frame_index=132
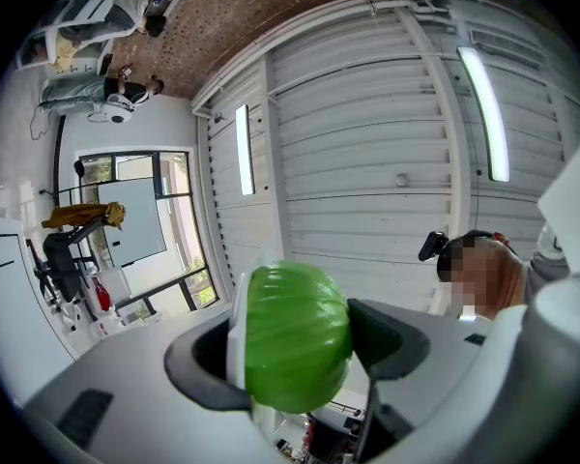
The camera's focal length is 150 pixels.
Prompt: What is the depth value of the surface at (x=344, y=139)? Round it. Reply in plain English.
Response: From the viewpoint of this photo, the surface at (x=344, y=139) is 135 centimeters away.

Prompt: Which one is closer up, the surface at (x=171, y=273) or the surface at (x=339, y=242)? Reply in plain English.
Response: Comparing the surface at (x=171, y=273) with the surface at (x=339, y=242), the nearer to the camera is the surface at (x=339, y=242).

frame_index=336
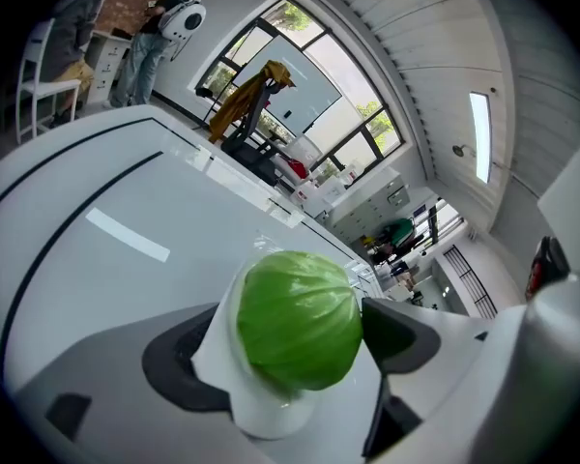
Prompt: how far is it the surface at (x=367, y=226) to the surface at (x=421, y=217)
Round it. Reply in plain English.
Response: The direct distance between the surface at (x=367, y=226) and the surface at (x=421, y=217) works out to 246 centimeters.

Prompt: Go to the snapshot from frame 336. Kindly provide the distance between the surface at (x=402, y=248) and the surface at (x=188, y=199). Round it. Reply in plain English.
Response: The distance separating the surface at (x=402, y=248) and the surface at (x=188, y=199) is roughly 440 centimeters.

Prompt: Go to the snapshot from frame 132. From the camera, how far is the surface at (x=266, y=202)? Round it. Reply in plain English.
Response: In camera coordinates, the surface at (x=266, y=202) has a depth of 212 centimeters.

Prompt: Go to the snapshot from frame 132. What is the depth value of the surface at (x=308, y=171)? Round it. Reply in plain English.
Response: The surface at (x=308, y=171) has a depth from the camera of 167 centimeters.

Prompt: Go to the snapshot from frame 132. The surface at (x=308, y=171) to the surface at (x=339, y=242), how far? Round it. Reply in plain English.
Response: The estimated distance from the surface at (x=339, y=242) to the surface at (x=308, y=171) is 94 centimeters.

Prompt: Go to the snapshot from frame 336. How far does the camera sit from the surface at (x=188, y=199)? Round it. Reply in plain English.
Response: The surface at (x=188, y=199) has a depth from the camera of 24 centimeters.

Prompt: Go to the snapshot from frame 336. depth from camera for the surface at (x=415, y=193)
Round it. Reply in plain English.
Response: The surface at (x=415, y=193) appears at a camera distance of 294 centimeters.

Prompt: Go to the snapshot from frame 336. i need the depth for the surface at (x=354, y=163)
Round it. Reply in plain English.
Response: From the lens, the surface at (x=354, y=163) is about 222 centimeters away.

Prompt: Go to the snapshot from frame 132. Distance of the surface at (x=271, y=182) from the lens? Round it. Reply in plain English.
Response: Along the camera's viewing axis, the surface at (x=271, y=182) is 175 centimeters out.

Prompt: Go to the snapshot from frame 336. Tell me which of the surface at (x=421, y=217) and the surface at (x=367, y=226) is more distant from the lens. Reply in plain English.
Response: When the surface at (x=421, y=217) and the surface at (x=367, y=226) are compared by camera distance, the farther is the surface at (x=421, y=217).

